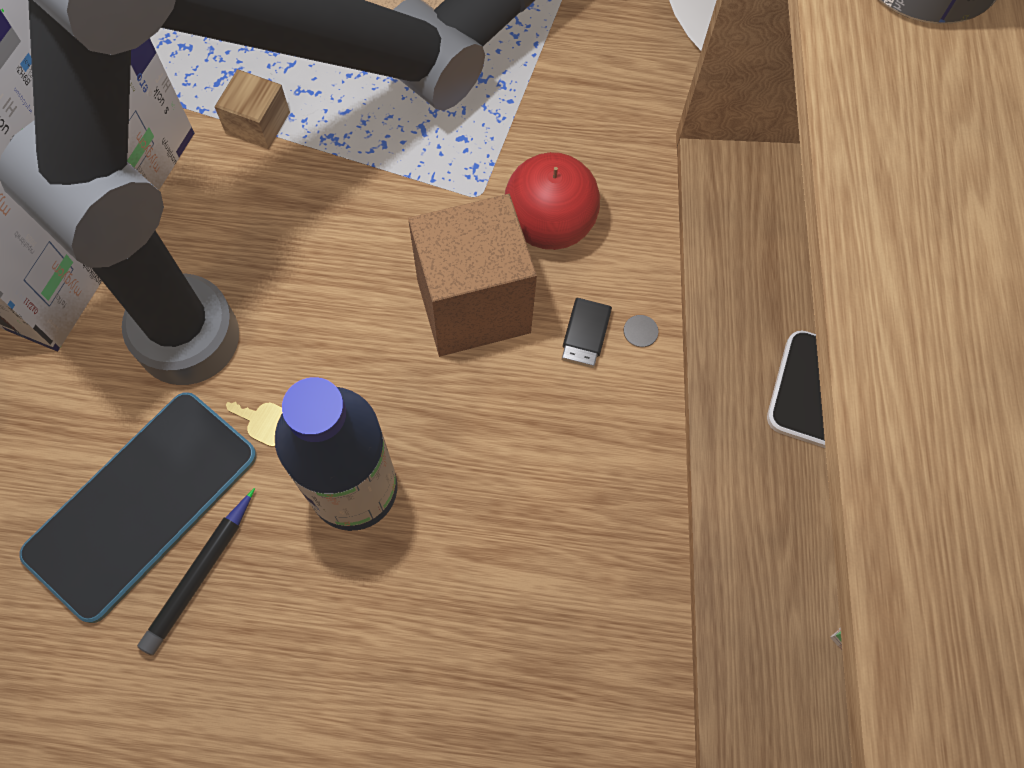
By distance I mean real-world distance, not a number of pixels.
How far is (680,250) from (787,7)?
0.580 feet

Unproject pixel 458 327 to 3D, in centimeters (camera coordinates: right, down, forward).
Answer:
(-3.5, -3.6, 63.1)

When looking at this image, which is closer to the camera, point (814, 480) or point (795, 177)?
point (814, 480)

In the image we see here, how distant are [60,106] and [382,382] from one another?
0.925 feet

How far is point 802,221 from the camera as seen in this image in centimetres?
69.7

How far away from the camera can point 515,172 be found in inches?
26.19

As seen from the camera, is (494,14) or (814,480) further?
(494,14)

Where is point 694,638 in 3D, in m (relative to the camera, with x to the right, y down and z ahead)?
(0.112, 0.156, 0.598)

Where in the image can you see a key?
(259, 421)

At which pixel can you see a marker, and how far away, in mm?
[193,578], 599 mm

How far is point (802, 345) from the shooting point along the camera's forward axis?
65.4 cm

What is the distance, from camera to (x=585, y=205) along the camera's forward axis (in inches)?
25.73

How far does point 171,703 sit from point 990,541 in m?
0.462

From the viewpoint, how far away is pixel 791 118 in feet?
2.275

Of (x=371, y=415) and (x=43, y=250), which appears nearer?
(x=371, y=415)

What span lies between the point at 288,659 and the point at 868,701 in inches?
14.77

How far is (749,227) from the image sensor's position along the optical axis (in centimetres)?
69.5

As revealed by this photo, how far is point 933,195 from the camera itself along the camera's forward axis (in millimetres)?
397

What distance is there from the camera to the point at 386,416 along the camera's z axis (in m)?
0.651
